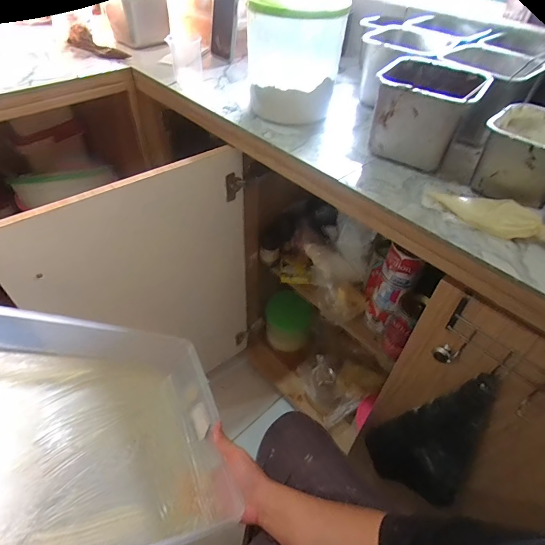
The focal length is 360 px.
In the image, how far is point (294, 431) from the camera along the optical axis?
1.939ft

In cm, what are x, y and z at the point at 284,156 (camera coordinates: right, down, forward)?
(1.9, -18.6, 57.7)

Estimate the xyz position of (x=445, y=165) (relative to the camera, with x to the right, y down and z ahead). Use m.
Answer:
(0.299, -0.184, 0.622)

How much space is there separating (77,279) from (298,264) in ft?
1.725

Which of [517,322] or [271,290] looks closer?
[517,322]

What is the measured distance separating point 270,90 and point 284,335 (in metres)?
0.743

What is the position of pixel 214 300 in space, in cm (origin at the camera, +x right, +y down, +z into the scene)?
(-15.8, 7.6, 98.8)

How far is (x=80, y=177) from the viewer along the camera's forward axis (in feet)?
3.231

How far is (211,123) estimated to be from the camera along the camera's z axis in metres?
0.680

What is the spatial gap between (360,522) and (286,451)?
0.177 meters

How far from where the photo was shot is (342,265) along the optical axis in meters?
0.871

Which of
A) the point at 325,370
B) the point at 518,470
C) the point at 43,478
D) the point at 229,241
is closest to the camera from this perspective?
the point at 43,478

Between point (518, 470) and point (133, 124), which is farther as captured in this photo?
point (133, 124)

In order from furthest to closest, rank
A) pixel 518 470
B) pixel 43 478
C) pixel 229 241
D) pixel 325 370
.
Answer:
pixel 325 370 → pixel 229 241 → pixel 518 470 → pixel 43 478

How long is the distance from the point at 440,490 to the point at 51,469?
0.584 m

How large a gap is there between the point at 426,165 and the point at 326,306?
0.393 meters

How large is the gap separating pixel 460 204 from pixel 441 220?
37 mm

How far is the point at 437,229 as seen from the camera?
1.444ft

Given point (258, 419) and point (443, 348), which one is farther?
point (258, 419)

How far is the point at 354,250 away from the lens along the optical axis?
2.806 ft

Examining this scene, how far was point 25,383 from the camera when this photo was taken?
448 millimetres

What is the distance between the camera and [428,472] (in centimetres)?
60.7

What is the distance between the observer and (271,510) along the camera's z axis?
0.441 m
